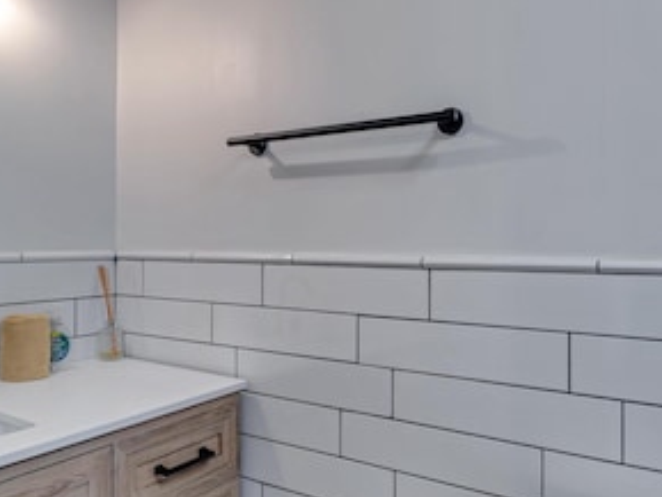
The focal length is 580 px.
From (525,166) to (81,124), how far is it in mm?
1183

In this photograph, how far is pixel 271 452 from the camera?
1.39m

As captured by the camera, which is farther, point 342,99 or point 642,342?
point 342,99

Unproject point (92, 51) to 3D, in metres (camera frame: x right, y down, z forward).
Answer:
(-0.69, -0.57, 1.61)

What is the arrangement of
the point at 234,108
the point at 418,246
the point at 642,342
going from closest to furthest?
the point at 642,342 < the point at 418,246 < the point at 234,108

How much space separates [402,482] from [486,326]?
1.24ft

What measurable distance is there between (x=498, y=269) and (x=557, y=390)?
237 mm

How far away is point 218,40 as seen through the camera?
4.85ft

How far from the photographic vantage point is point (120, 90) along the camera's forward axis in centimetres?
167

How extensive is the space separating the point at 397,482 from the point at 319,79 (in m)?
0.90

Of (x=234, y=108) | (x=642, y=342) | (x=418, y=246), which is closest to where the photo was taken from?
(x=642, y=342)

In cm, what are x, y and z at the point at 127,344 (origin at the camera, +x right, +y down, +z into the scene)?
(-60, 28, 164)

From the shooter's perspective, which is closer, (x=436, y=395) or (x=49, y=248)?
(x=436, y=395)

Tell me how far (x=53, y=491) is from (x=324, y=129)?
0.87m

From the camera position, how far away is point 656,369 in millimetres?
1019

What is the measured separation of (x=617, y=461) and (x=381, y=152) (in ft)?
2.35

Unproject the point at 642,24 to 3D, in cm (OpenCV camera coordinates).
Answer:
(51, -38, 103)

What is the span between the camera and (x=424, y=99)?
1.22 metres

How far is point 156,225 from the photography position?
1.60 meters

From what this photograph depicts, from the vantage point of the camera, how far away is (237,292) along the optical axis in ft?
4.74

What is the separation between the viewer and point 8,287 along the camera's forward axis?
1411 mm

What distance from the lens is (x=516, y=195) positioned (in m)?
1.13
